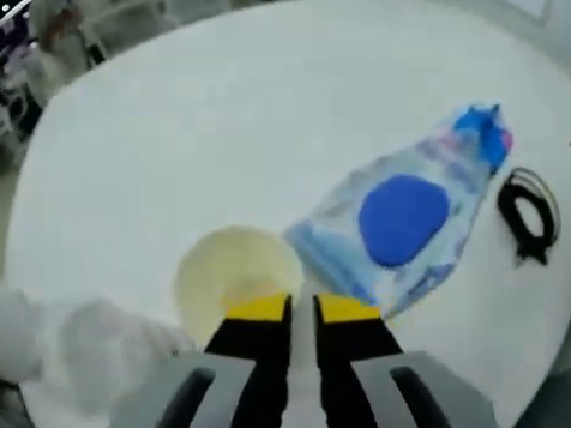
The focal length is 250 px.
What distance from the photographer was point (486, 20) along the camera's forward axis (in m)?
0.87

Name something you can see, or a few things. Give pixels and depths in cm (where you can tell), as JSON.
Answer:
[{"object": "clear bottle", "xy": [53, 338]}, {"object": "paper cup", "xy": [235, 278], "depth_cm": 14.0}, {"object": "white desk", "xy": [269, 108], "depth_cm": 33.8}]

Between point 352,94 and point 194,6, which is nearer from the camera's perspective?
point 352,94

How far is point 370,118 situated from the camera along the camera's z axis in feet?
1.03

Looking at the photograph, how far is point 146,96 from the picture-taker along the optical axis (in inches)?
15.71

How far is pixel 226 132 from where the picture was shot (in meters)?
0.32

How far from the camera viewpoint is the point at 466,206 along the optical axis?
0.22 metres

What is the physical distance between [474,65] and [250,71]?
0.56 meters

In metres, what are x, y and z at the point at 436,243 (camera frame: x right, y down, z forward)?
(0.139, 0.031, 0.206)

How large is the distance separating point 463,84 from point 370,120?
0.924 feet

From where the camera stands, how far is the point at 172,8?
63.03 inches

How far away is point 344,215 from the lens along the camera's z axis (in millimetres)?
222

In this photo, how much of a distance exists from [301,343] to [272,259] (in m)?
0.09

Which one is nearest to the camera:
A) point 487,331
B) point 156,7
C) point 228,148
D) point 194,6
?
point 487,331

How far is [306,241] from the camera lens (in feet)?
0.65

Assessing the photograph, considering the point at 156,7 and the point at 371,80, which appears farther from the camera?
the point at 156,7

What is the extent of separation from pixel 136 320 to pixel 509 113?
0.60 m

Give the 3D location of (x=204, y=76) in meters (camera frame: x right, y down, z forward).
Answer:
(-0.158, -0.255, 0.414)
